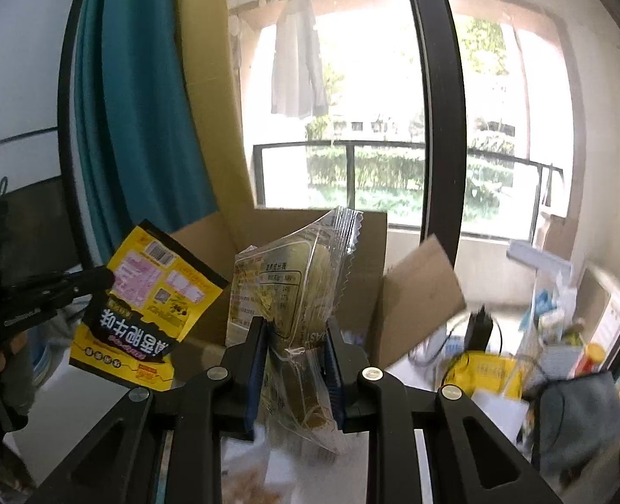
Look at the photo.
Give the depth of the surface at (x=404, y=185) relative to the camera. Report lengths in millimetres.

1830

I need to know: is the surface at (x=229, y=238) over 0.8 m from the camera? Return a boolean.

False

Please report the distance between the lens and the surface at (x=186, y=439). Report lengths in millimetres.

46

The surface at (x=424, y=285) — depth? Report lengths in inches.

12.2

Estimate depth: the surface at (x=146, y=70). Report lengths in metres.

0.365

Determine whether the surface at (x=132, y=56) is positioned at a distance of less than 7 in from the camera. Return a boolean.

False

